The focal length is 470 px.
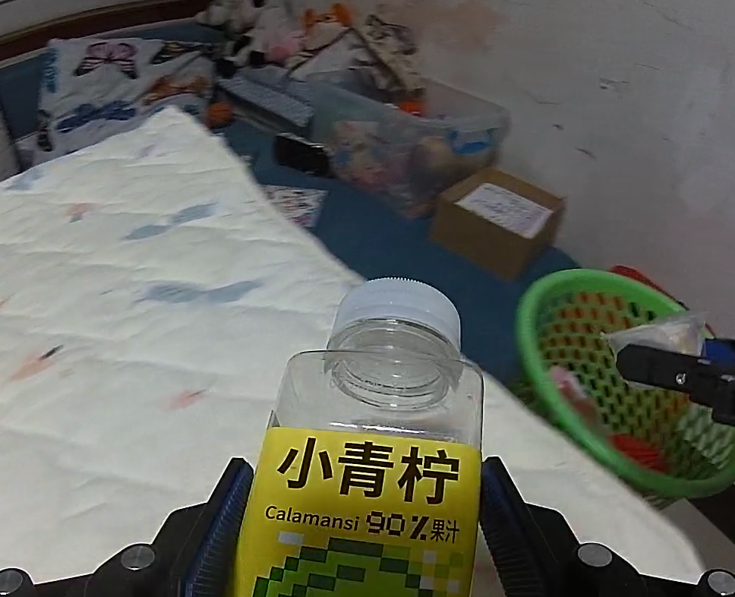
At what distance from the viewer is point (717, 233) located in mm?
745

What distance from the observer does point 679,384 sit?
181mm

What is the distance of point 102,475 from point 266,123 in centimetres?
138.6

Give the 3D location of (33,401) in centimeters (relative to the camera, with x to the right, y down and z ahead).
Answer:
(-20.3, 5.7, 22.6)

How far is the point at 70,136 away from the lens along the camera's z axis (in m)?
1.156

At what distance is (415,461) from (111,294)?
0.289 m

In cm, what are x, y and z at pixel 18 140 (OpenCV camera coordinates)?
(-109.6, -54.1, 112.4)

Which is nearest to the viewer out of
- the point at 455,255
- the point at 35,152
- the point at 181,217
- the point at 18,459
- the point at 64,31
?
the point at 18,459

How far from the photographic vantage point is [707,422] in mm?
391

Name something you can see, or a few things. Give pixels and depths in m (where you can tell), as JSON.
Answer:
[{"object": "empty clear bottle", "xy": [354, 561]}, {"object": "cardboard box", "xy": [496, 219]}, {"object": "white quilt", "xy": [21, 326], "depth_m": 0.270}, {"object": "basket", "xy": [529, 318], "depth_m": 0.393}]

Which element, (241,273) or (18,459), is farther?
(241,273)

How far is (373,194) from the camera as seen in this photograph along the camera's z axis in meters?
1.082

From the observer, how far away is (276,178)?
112.9 centimetres

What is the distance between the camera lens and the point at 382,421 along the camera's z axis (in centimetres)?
10.5

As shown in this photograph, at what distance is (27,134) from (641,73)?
166.8 cm

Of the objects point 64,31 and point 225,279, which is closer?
point 225,279

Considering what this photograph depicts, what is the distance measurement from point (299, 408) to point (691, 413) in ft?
1.640

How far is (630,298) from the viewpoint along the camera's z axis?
0.472 metres
